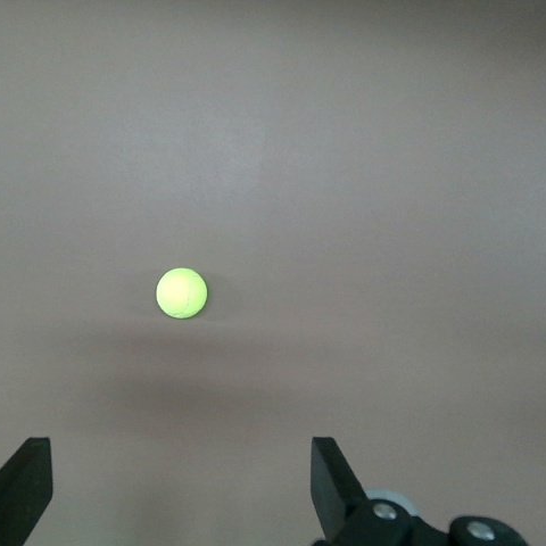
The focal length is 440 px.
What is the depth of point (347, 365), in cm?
62.3
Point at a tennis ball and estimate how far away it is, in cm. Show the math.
Location: (181, 291)
Endpoints: (182, 267), (182, 319)
Apparent span = 319 - 267 = 52 px
True span ≈ 6.7 cm
Distance from the camera = focal length * true span / apparent span = 440 * 6.7 / 52 = 56.7 cm
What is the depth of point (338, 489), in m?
0.117
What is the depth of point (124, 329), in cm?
62.1
